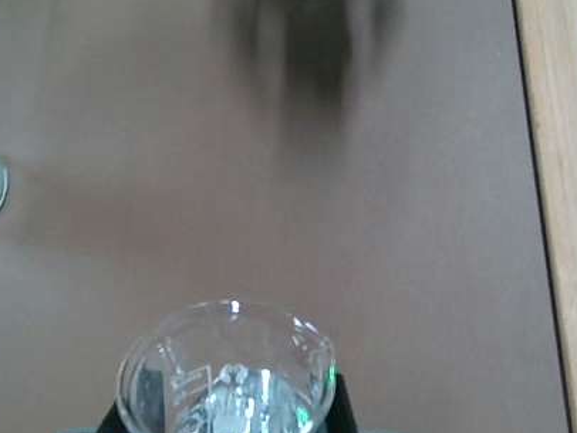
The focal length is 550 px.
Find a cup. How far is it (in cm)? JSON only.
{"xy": [226, 388], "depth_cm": 16.7}
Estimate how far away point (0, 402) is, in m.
0.413
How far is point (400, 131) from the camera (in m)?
0.365
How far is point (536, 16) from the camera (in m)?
0.337
